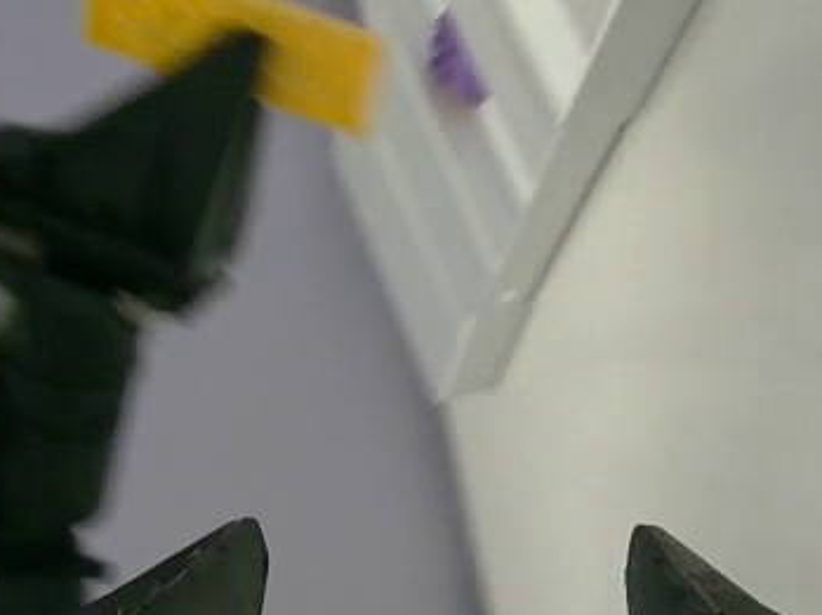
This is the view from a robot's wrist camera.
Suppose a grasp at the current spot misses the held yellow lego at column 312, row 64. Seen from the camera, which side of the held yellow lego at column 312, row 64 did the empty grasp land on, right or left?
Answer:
right
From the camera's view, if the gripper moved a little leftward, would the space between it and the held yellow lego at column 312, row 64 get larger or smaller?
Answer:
smaller
